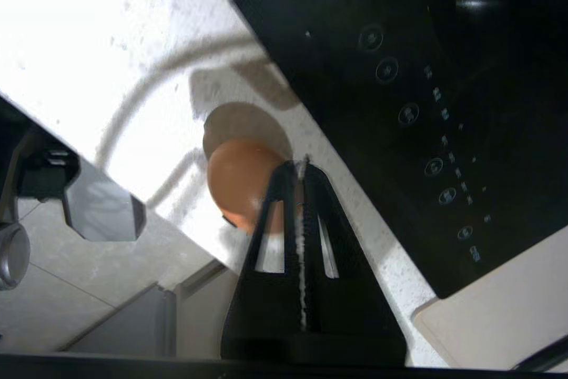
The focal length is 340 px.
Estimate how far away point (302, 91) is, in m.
0.17
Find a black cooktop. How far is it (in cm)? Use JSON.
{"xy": [446, 87], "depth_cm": 18.2}
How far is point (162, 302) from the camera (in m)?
1.30
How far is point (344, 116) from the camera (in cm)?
17.9
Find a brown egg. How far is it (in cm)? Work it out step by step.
Position in the image: (245, 161)
Edge pixels: (223, 213), (255, 140)
Size in pixels = sqrt((255 - 223)^2 + (213 - 140)^2) = 80 px
True size: about 3.5 cm
Depth = focal length * true size / size in pixels = 340 * 3.5 / 80 = 14.9 cm
